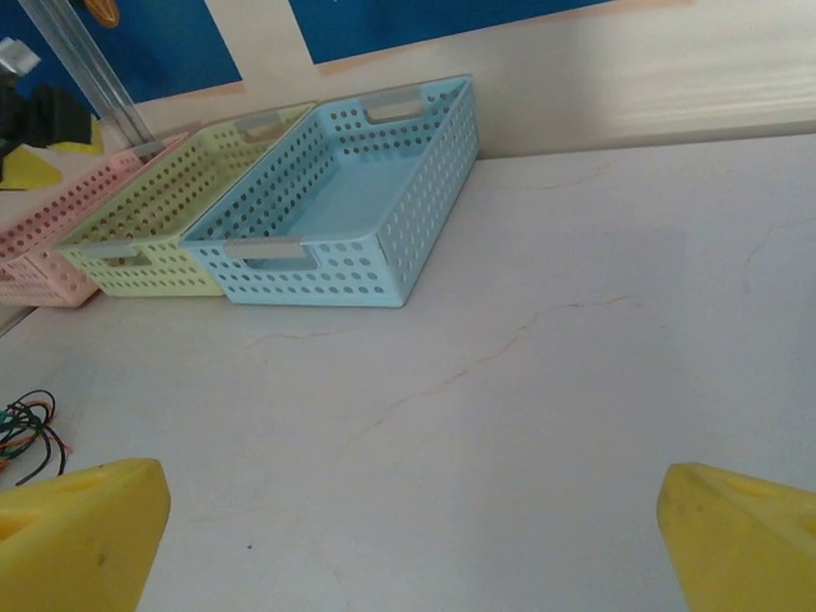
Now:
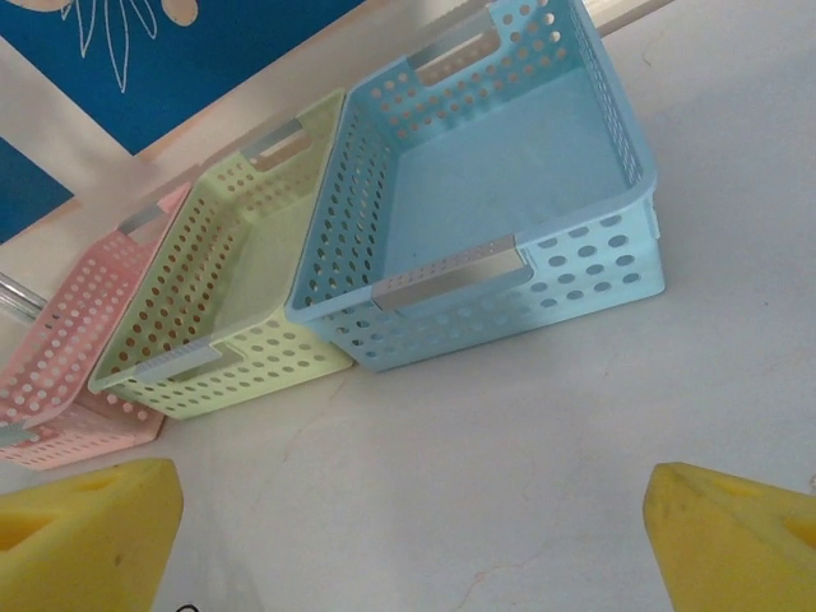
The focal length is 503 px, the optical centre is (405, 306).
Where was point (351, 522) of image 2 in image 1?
[436, 516]
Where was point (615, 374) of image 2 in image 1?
hidden
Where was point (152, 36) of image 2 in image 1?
out of view
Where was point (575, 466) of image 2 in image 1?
hidden
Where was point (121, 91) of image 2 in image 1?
out of view
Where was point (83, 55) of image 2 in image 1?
out of view
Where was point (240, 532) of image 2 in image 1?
[313, 472]
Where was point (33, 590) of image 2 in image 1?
on the gripper
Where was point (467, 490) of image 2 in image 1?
[574, 542]
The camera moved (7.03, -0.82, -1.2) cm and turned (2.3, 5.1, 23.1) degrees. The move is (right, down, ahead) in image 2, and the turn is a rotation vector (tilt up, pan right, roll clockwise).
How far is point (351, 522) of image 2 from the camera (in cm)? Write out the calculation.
Same point in image 1: (436, 516)
Lens distortion: small
Corrected for the turn = (436, 516) rotated by (-2.3, -5.1, -23.1) degrees = (477, 517)
Shift in x = 477 - 351 = 126 px
Pixels from centre = 477 - 405 = 72 px
Depth = (focal length * move right - pixels from centre * move ahead) / shift = (503 * 7.03 - 72 * (-1.2)) / 126 = (3536.09 - (-86.4)) / 126 = 3622.49 / 126 = 28.7 cm
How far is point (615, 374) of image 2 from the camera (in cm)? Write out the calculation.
Same point in image 1: hidden, so can't triangulate
Depth ≈ 25.5 cm
